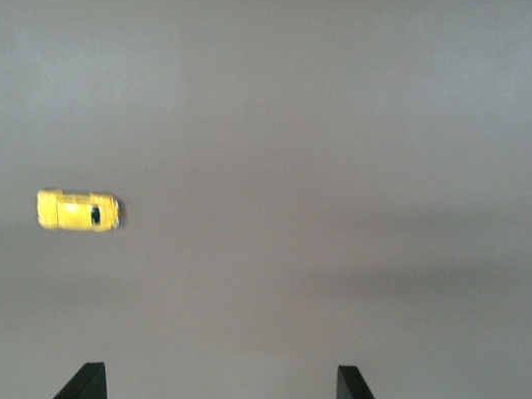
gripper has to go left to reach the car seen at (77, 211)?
Yes.

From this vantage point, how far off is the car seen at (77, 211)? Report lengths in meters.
0.497

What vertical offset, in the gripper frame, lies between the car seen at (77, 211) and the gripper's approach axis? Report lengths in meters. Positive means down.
-0.045

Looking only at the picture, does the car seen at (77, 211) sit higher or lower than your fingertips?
Higher.

